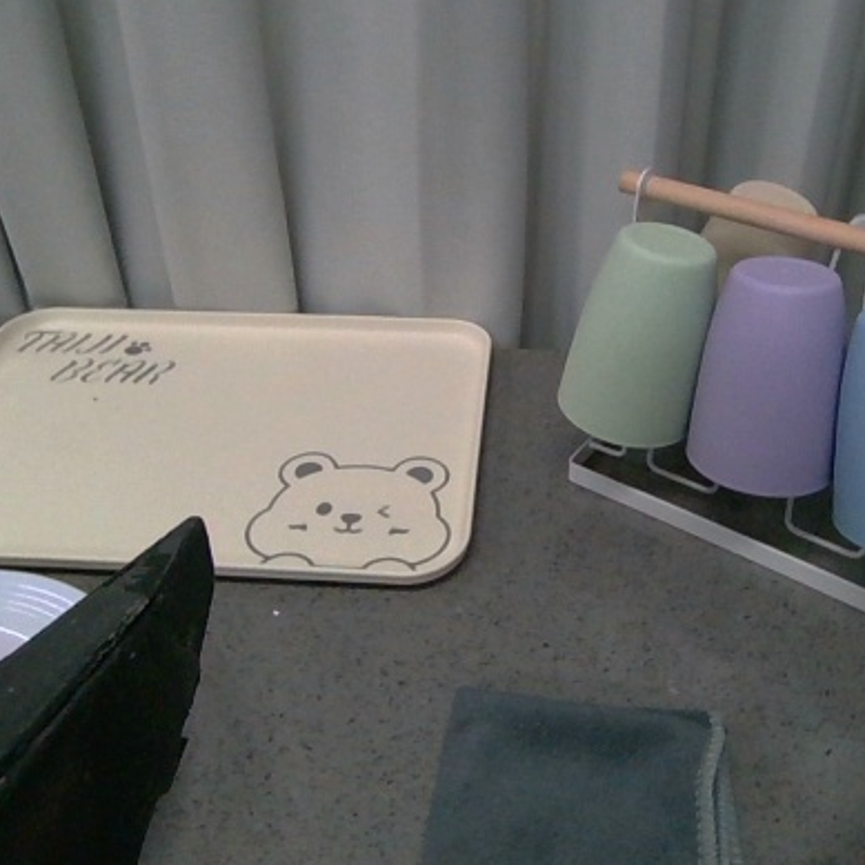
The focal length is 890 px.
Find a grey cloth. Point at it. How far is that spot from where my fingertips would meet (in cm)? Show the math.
Where the fingertips would meet: pixel (555, 541), depth ~ 10.0 cm
Grey cloth: pixel (545, 781), depth ~ 36.5 cm
Forward = object depth - fingertip depth = 36.5 - 10.0 = 26.5 cm
Right of the fingertips ~ 1.7 cm
Down from the fingertips ~ 16.0 cm
Straight-line distance = sqrt(forward**2 + right**2 + down**2) = sqrt(26.5**2 + 1.7**2 + 16.0**2) = 31.0 cm
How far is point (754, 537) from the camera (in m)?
0.491
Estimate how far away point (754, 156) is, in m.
0.634
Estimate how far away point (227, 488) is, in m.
0.537
